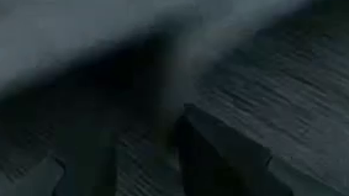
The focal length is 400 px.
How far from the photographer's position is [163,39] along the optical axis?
5.14 inches

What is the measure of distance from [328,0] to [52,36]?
3.69 inches

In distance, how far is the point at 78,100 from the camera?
0.424 feet

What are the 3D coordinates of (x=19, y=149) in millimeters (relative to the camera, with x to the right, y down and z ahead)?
(-51, 17, 127)

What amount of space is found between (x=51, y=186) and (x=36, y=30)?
8.0cm

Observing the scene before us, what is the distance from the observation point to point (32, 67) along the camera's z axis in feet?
0.413

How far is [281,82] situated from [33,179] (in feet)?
0.320

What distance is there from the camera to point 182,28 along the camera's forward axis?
0.131 metres

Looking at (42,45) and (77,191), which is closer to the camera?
(77,191)

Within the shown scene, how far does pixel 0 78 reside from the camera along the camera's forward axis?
0.125 m

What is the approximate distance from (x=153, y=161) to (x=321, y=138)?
0.181 feet

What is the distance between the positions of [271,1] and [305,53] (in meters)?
0.021

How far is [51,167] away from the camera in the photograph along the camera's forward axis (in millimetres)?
67

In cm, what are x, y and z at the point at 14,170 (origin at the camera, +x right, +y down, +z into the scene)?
(-5.2, 2.4, 12.7)

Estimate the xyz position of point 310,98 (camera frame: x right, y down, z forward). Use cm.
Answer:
(4.4, 0.0, 14.1)

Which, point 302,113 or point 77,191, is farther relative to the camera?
point 302,113

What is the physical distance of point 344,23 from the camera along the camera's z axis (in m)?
0.143

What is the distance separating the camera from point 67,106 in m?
0.129

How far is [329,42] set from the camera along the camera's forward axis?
14.3 cm

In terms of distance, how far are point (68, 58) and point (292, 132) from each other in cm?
7.7

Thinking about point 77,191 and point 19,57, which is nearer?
point 77,191
